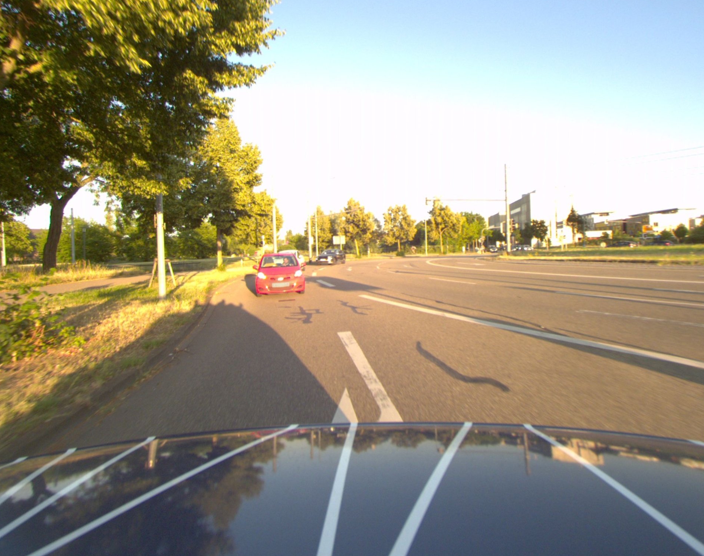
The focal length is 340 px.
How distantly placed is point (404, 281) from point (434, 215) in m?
51.8

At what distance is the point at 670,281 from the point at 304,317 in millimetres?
11876

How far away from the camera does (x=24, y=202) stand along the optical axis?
707 cm

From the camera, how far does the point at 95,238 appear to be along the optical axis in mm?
56126

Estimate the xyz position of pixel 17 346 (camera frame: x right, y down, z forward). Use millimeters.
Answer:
(-4888, 991, 5057)

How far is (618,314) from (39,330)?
10.6 m

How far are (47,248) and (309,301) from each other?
21385 mm

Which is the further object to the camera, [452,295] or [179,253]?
[179,253]

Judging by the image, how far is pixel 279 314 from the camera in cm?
887

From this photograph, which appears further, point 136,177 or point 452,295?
point 452,295

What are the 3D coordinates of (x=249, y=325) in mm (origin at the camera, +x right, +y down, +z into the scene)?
(-2331, 1058, 7769)

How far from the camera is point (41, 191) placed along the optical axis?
7.47 meters

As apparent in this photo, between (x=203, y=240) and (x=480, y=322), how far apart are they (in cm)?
6686

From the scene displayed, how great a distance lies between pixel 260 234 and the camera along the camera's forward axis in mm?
45986

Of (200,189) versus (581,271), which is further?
(200,189)

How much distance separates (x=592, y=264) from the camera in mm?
17681

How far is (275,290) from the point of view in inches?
430

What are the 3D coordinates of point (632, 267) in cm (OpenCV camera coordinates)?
(1276, -53, 1528)

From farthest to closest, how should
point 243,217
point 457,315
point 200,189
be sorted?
1. point 243,217
2. point 200,189
3. point 457,315

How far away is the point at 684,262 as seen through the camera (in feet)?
48.6

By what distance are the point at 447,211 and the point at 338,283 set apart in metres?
50.4

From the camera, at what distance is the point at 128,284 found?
18.6 m

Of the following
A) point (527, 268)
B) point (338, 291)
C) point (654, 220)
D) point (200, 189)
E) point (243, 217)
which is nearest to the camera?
point (338, 291)
